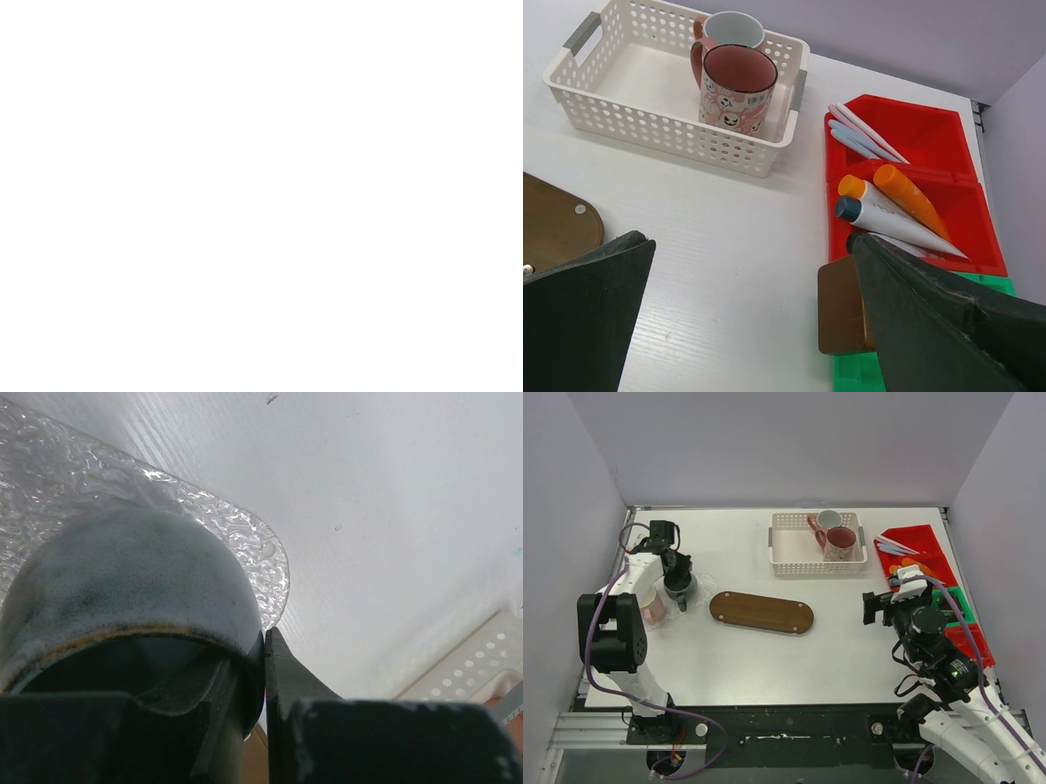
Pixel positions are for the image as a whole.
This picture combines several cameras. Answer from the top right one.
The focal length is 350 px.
Out of the spot at 926,194 and the red bins at pixel 937,135, closest to the camera is the spot at 926,194.
The spot at 657,280 and the spot at 688,19 differ in depth, and the closer of them is the spot at 657,280.
From where the picture was taken, the spot at 727,308 is about 37.8 cm away.
The distance between the camera and the spot at 733,375 comes out to 34.7 cm.
